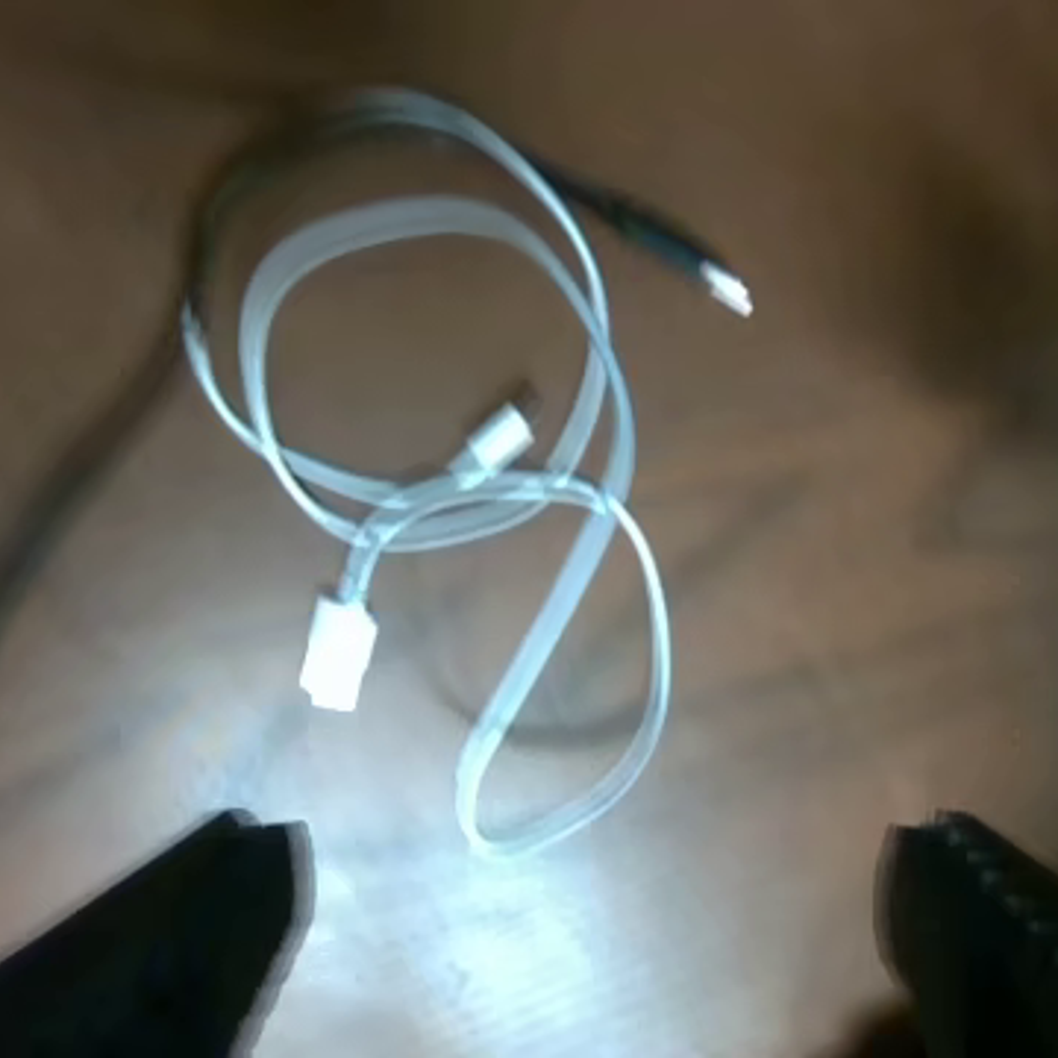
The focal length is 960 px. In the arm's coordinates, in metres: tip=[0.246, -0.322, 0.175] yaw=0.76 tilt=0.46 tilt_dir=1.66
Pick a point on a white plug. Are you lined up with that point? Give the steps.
White plug: pixel (339, 645)
Where the gripper would land: (404, 588)
Offset right in the image ≈ -0.019 m
Offset up in the image ≈ -0.015 m
Image right, in the arm's axes = (cos(yaw), sin(yaw)) = (cos(0.76), sin(0.76)) = (0.725, 0.689)
Image up, in the arm's axes = (-sin(yaw), cos(yaw)) = (-0.689, 0.725)
Move = offset right × image right + offset up × image up = -0.019 × (0.725, 0.689) + (-0.015) × (-0.689, 0.725) = (-0.003, -0.024) m
Target = tip + move = (0.246, -0.322) + (-0.003, -0.024) = (0.243, -0.346) m
Distance to move = √((-0.003)² + (-0.024)²) = 0.024 m
Lined up (within 0.02 m)? 0.024 ≥ 0.02, so no
